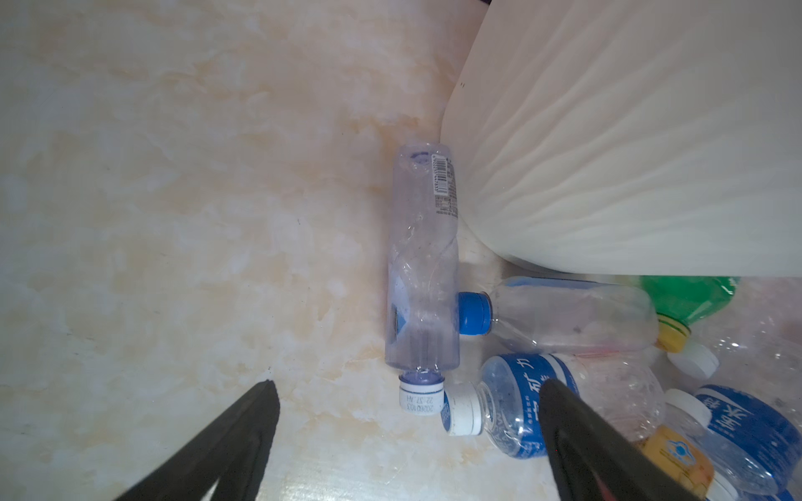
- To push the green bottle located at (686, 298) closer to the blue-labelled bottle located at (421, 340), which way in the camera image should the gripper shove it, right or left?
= left
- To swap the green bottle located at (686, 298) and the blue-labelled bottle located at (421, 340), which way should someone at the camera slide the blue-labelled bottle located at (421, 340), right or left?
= right
